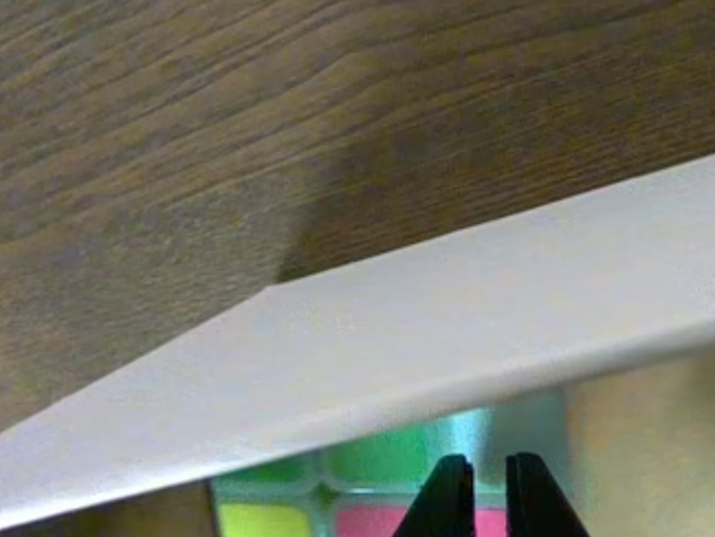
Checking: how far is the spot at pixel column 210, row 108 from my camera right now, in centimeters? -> Maybe 17.2 cm.
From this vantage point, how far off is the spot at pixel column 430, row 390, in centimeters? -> I'd estimate 6.3 cm.
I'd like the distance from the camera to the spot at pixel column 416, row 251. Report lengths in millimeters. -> The depth is 151 mm.
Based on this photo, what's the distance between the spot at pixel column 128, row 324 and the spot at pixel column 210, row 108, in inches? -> Around 2.3 in, point to point.
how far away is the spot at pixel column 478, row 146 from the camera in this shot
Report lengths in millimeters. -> Its depth is about 151 mm.
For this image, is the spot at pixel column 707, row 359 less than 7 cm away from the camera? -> no
